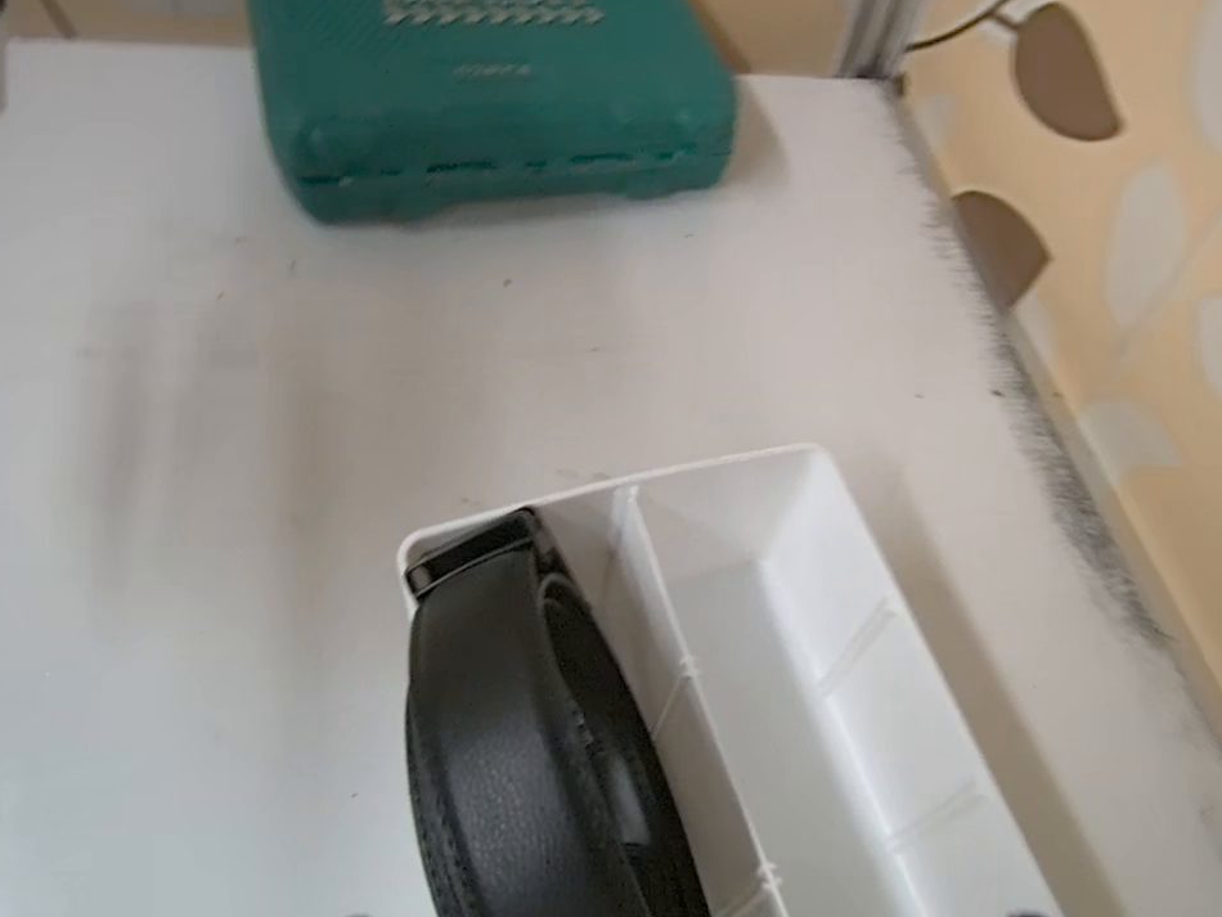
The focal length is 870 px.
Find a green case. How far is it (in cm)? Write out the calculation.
Pixel: (457, 68)
Opposite edges: (258, 68), (711, 46)
Span in the image = √((711 − 258)² + (68 − 46)²) = 454 px
Actual span ≈ 25.5 cm
Depth = focal length × actual span / span in the image = 870 × 25.5 / 454 = 48.9 cm
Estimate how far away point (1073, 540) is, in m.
0.443
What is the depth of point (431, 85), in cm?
44.8
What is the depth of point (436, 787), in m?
0.203
